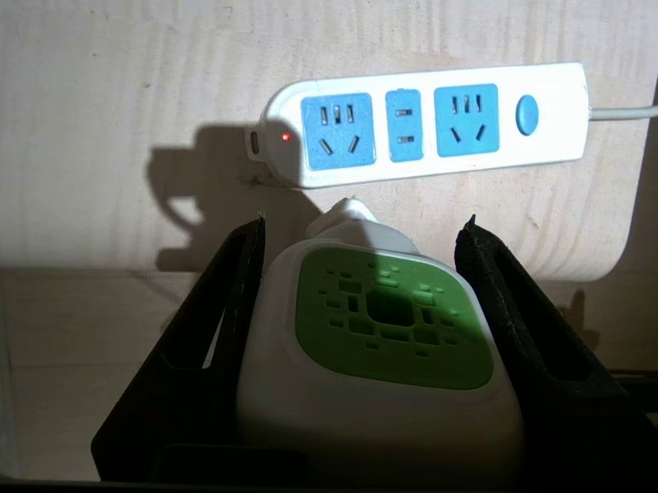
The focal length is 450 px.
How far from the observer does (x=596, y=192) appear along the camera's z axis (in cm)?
27.9

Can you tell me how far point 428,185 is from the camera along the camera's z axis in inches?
10.03

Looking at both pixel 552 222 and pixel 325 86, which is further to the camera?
pixel 552 222

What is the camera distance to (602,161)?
27.6 cm

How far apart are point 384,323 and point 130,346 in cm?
102.9

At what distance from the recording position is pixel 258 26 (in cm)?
23.0

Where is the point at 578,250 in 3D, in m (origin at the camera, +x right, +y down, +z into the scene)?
(0.158, 0.002, 0.283)

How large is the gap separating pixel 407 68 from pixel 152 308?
88.3cm

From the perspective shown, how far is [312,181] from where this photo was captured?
0.712ft

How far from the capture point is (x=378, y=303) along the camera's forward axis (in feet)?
0.301

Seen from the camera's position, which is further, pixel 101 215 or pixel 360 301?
pixel 101 215

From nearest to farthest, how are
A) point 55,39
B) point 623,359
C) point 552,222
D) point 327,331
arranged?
point 327,331
point 55,39
point 552,222
point 623,359

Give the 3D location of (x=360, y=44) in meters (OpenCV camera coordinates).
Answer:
(0.017, -0.109, 0.241)

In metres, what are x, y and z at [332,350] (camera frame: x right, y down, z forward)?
(0.001, 0.018, 0.078)

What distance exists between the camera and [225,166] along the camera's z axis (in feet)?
0.777

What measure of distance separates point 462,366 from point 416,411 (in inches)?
0.54

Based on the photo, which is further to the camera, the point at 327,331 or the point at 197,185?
the point at 197,185

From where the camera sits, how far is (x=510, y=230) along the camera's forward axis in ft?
0.891

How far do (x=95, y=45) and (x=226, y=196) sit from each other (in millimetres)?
96

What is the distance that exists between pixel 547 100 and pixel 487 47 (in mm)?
48

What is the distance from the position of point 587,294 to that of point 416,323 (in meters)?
1.262

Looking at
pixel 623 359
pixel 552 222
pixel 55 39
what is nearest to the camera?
pixel 55 39

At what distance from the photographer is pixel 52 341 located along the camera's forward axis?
0.961 m
